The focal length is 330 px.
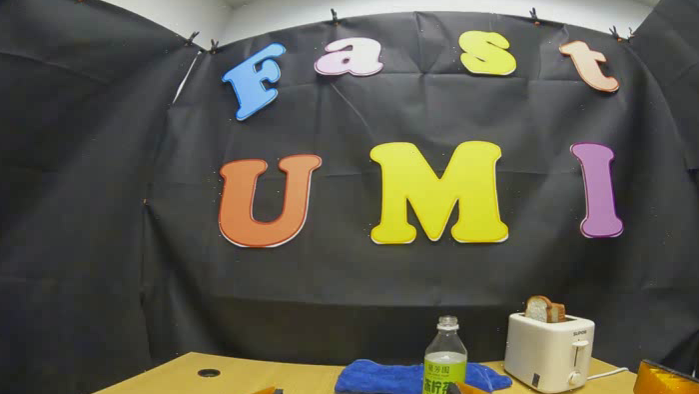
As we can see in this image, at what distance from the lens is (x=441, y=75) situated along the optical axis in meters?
0.926

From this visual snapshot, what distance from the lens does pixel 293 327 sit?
721mm

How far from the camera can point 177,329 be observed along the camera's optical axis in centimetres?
77.5

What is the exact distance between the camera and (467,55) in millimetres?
944

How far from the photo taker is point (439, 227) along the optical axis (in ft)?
2.468

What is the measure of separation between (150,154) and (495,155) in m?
1.075

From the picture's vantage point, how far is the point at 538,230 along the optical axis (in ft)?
2.259

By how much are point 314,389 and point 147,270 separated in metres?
0.659

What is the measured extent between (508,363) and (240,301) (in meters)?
0.688

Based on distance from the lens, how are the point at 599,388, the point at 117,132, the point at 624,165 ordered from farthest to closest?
the point at 117,132 → the point at 624,165 → the point at 599,388

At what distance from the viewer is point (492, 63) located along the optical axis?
3.039 ft

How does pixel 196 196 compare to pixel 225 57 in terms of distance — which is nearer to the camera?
pixel 196 196

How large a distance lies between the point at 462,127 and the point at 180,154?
0.896 m

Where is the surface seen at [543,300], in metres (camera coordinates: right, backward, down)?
(0.391, -0.521, 0.215)

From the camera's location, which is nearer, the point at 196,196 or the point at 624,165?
the point at 624,165

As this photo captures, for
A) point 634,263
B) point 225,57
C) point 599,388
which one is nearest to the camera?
point 599,388

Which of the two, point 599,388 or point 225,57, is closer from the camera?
point 599,388

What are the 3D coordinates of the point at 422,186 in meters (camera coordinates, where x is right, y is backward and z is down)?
(0.185, -0.801, -0.034)

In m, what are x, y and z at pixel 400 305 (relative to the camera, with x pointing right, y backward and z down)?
(0.121, -0.699, 0.285)

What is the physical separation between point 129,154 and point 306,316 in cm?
81.3

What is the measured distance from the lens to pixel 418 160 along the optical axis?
0.831 m

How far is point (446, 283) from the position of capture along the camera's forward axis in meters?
0.699

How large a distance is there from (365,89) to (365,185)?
1.234 feet
